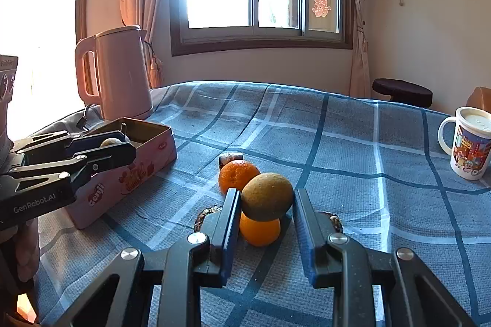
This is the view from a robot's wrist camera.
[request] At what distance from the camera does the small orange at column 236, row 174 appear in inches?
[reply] 9.2
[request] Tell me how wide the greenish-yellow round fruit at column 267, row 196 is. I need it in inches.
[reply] 1.1
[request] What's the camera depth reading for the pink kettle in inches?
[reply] 15.9
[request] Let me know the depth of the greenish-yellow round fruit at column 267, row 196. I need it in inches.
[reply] 4.3
